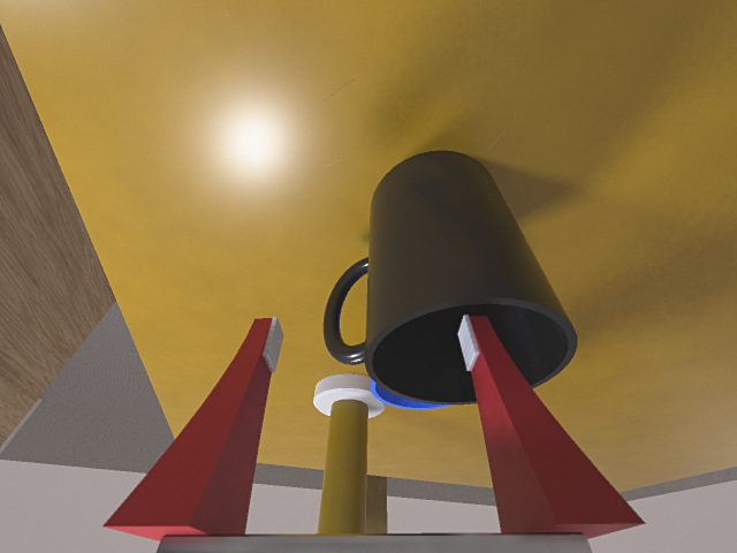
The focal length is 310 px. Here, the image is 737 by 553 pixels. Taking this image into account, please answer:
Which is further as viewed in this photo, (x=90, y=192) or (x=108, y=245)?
(x=108, y=245)

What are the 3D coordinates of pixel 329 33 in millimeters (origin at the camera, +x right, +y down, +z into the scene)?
(-17, -107, 136)

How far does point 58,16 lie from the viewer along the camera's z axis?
134 mm

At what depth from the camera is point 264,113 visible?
160mm

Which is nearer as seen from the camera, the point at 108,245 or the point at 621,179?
the point at 621,179

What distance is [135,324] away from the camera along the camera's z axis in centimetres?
29.7

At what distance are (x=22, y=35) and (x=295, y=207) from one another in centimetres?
14.1

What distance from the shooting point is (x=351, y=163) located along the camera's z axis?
0.582 ft

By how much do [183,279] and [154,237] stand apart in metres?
0.043

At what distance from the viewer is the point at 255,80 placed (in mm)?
149

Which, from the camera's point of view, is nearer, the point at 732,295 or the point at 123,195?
the point at 123,195

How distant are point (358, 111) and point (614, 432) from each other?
589mm

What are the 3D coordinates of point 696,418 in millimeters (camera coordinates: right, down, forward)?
(453, 197, 425)

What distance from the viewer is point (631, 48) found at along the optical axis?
137 mm

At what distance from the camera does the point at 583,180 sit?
181 millimetres

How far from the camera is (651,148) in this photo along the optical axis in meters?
0.167

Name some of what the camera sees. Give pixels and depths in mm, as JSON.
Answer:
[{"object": "mug", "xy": [440, 265], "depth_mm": 108}]

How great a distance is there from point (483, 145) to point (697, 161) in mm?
122
